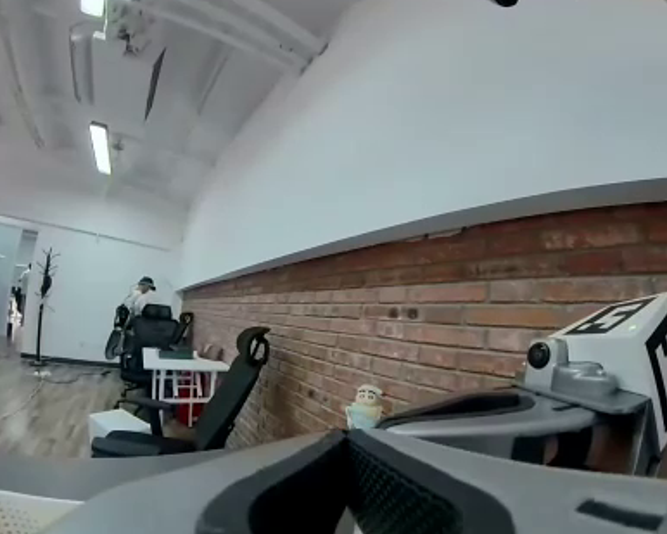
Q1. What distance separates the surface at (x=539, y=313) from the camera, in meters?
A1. 0.488 metres.

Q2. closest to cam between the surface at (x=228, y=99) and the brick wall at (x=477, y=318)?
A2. The brick wall at (x=477, y=318).

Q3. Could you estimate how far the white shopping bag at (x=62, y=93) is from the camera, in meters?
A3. This photo doesn't show any white shopping bag.

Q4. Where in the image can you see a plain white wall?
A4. (x=477, y=108)

